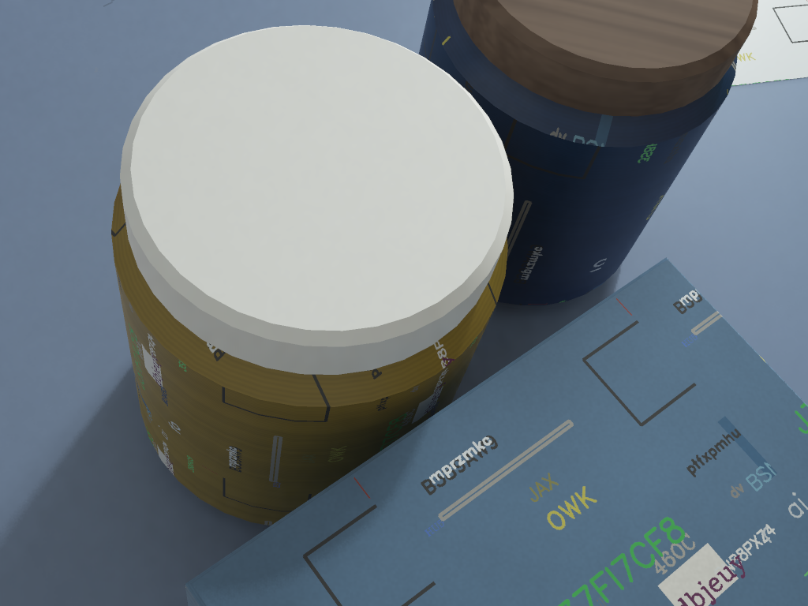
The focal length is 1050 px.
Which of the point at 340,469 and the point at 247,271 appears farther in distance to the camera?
the point at 340,469

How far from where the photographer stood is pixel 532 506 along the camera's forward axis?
0.19 meters

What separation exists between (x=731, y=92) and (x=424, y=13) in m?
0.11

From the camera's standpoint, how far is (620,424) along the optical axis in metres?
0.20

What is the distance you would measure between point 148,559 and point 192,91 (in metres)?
0.12

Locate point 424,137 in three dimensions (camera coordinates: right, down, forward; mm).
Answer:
(4, -31, 198)

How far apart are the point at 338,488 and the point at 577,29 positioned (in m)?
0.11

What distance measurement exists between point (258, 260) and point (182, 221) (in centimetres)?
1.5

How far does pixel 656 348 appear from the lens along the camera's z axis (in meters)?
0.21

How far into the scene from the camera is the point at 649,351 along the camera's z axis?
0.21 m

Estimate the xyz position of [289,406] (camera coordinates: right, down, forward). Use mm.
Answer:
(-21, 19, 190)

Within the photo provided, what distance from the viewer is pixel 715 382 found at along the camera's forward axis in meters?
0.21

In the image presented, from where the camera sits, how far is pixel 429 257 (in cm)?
18.5

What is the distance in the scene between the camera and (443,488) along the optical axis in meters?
0.19

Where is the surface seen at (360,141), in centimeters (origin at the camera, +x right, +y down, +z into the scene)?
(-0.8, -3.0, 19.5)

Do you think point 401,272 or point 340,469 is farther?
point 340,469

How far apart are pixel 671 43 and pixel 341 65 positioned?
0.07 metres

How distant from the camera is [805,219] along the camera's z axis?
0.33m

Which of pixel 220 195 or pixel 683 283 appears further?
pixel 683 283

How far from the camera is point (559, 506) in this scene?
191mm

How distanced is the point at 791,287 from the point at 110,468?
203 mm
